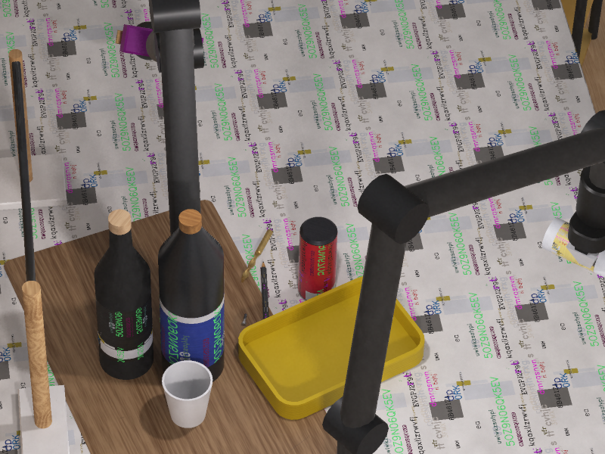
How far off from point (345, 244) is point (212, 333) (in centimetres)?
33.6

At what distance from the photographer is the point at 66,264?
12.604 ft

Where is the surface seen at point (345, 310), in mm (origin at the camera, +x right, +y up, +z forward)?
(61, -119, 3792)

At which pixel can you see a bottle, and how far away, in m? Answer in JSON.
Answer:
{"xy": [123, 304], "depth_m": 3.582}

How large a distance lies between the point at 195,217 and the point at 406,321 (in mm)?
414

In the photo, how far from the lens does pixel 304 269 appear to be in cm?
375.7

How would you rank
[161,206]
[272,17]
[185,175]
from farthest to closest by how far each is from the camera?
[272,17] → [161,206] → [185,175]

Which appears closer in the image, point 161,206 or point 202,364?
point 202,364

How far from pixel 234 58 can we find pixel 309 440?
29.01 inches

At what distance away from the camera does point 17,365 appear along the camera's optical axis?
146.55 inches

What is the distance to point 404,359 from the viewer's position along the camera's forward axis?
3.71m

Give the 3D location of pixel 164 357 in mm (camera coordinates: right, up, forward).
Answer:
(-191, -181, 3686)

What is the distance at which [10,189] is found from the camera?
3915mm

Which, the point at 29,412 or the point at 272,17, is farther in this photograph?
the point at 272,17

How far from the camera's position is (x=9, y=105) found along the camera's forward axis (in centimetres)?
404.5

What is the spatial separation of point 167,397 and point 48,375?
0.17m

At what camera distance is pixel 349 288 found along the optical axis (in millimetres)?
3790

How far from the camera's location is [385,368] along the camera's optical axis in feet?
12.12
